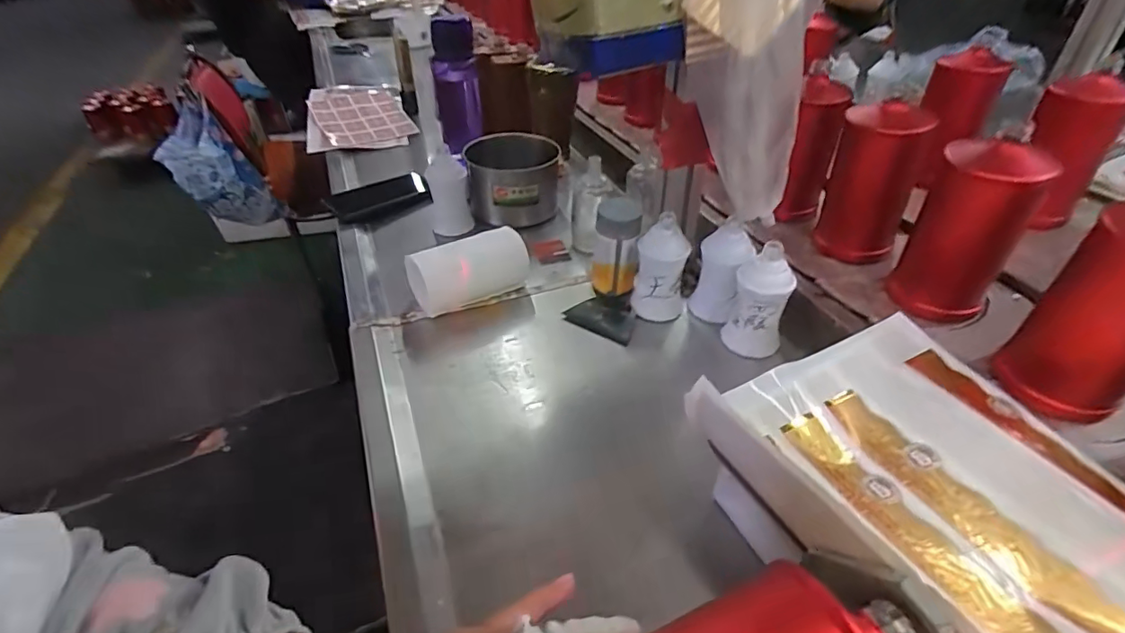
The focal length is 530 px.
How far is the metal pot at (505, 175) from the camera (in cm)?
79.4
